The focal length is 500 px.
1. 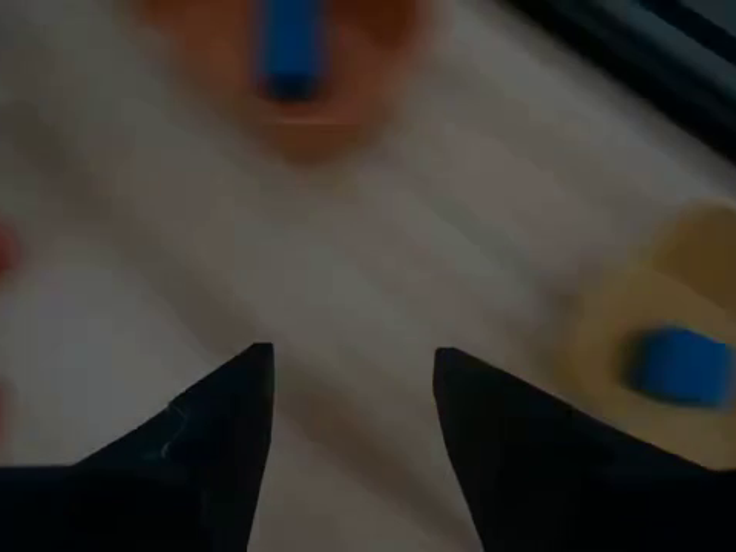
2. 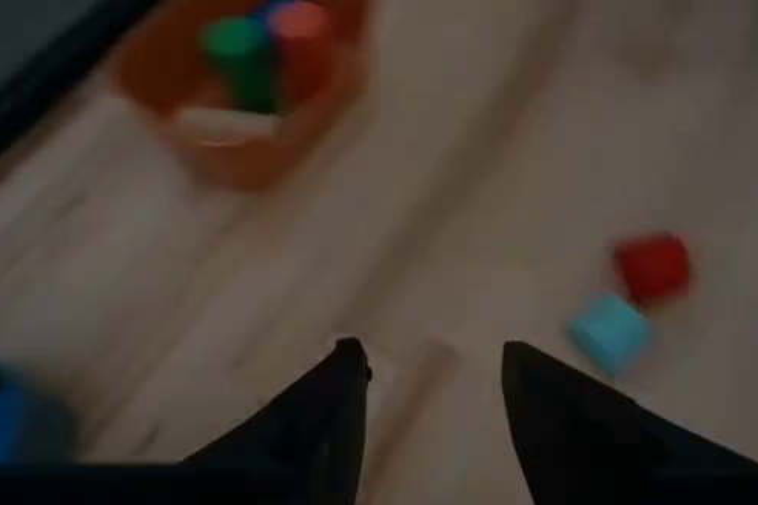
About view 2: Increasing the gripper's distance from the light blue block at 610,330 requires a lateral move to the left.
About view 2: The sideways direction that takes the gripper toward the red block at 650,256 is right.
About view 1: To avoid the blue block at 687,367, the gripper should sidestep left.
